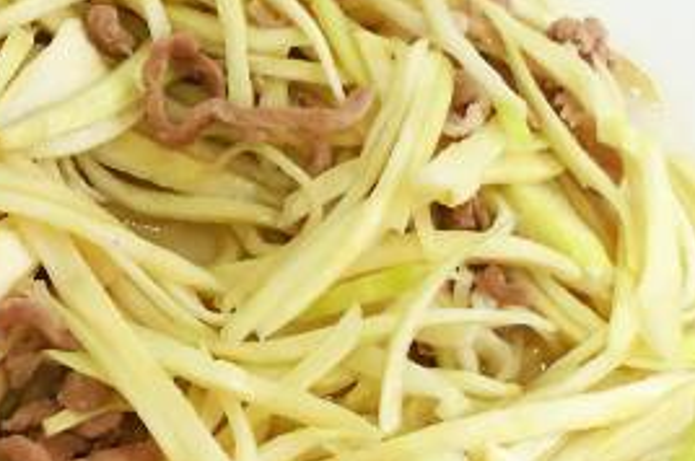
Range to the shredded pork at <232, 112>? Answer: Maybe 16.3 inches.
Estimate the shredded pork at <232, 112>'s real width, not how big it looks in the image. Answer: roughly 0.3 inches
